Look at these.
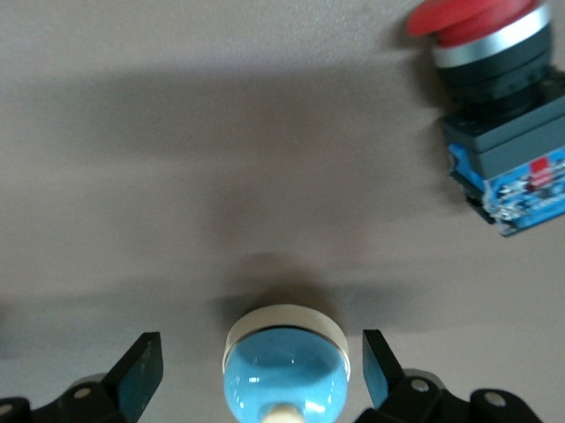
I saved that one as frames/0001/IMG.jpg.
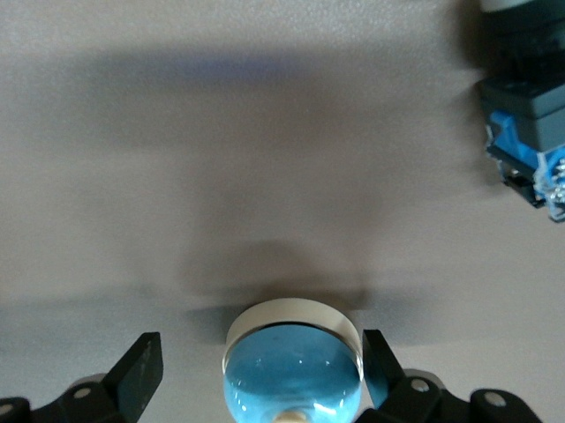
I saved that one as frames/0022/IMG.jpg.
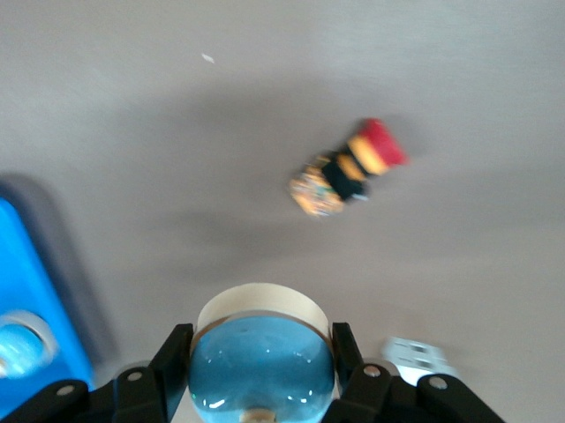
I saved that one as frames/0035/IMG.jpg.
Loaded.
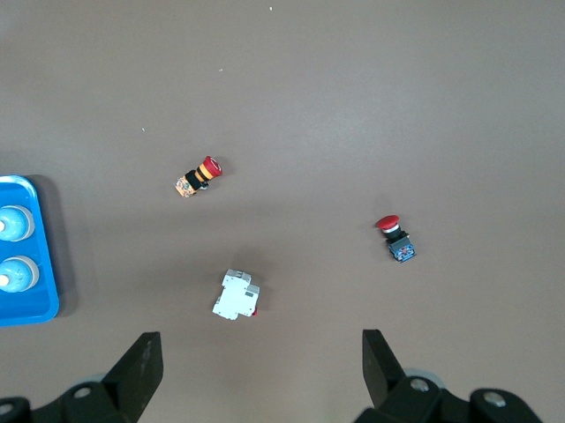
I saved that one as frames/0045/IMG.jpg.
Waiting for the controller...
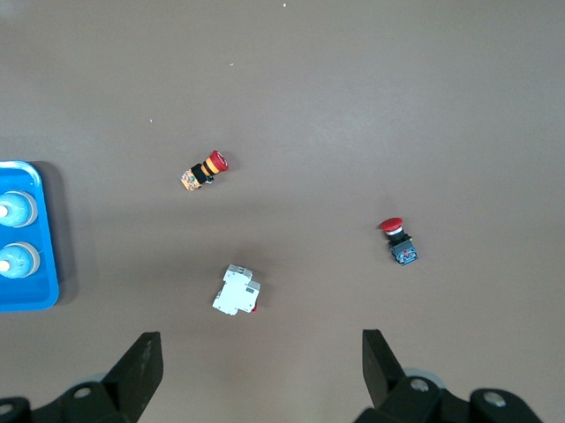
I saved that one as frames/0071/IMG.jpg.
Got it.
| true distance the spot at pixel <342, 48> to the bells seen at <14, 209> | 0.607 metres |
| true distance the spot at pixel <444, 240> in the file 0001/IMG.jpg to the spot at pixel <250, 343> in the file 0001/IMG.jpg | 0.094 metres |
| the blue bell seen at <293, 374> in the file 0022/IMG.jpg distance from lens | 0.123 metres |
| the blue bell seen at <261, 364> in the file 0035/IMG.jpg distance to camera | 0.113 metres |
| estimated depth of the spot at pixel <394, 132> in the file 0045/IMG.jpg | 0.580 metres |
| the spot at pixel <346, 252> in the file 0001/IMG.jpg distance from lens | 0.151 metres |
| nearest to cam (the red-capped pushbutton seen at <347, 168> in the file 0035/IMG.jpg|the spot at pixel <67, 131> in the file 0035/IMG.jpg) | the red-capped pushbutton seen at <347, 168> in the file 0035/IMG.jpg |
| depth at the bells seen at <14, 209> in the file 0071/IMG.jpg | 0.565 metres |
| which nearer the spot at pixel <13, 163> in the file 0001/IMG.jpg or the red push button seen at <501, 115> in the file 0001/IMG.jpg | the red push button seen at <501, 115> in the file 0001/IMG.jpg |
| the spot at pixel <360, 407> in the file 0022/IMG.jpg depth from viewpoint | 0.177 metres |
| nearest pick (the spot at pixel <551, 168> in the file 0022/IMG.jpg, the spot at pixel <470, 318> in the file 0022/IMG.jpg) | the spot at pixel <551, 168> in the file 0022/IMG.jpg |
